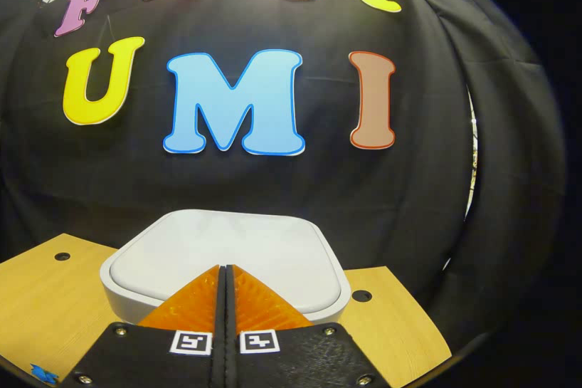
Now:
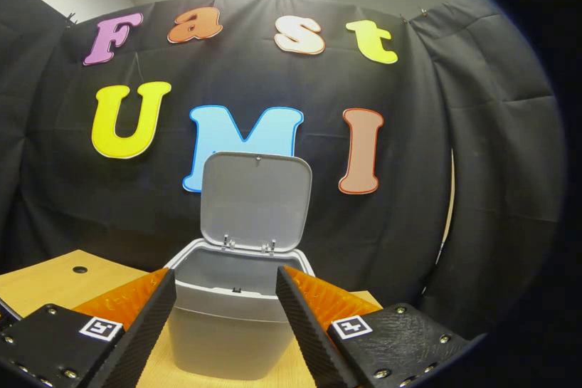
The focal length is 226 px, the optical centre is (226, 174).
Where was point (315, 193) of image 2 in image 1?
[323, 147]
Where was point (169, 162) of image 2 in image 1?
[148, 122]
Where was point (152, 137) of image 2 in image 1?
[125, 95]
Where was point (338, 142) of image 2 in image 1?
[345, 87]
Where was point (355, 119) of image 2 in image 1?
[363, 62]
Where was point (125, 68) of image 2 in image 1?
[97, 32]
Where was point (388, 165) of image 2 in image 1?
[404, 118]
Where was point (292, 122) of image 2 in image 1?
[289, 64]
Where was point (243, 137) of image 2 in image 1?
[231, 84]
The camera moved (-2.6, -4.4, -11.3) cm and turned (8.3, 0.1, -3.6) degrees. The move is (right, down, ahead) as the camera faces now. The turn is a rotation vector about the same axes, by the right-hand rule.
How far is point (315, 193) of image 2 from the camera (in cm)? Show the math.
Match in image 1: (323, 147)
Lens distortion: too large to triangulate
Estimated depth ≈ 62.7 cm
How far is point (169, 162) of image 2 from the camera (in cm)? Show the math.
Match in image 1: (148, 122)
Lens distortion: too large to triangulate
Estimated depth ≈ 68.6 cm
